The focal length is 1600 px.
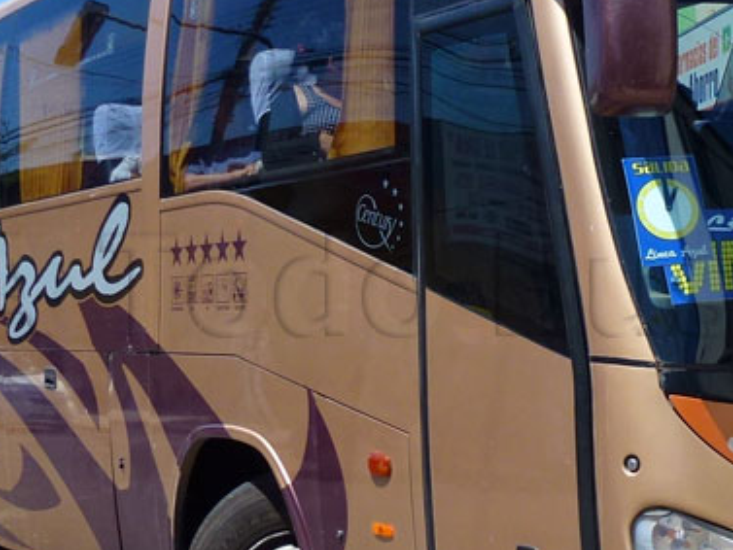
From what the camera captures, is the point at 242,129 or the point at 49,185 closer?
the point at 242,129

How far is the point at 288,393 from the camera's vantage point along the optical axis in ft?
18.7

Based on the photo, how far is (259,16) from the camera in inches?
242

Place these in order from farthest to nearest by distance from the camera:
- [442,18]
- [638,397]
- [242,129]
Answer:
[242,129] > [442,18] > [638,397]

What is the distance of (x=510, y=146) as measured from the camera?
15.3ft

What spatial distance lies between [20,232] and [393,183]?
147 inches

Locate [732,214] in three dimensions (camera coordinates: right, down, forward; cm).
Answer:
(100, -17, 433)

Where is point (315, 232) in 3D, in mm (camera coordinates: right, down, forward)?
(-172, -147, 5558)

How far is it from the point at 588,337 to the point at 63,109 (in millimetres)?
4326

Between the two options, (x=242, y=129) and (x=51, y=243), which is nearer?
(x=242, y=129)

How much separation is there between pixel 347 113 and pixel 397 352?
2.94 ft

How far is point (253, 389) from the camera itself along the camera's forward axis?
594 cm

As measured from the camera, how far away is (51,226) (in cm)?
797

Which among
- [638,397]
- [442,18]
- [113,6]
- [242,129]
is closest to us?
[638,397]

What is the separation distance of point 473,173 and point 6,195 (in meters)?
4.40

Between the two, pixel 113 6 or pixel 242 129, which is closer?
pixel 242 129

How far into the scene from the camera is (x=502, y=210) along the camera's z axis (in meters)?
4.68

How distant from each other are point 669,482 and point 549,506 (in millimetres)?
426

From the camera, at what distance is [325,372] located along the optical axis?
5.45 m

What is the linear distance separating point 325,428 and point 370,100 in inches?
44.0

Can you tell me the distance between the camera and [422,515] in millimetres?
4938

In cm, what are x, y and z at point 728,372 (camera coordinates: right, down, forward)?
(95, 26, 417)

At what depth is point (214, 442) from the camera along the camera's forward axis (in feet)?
21.0
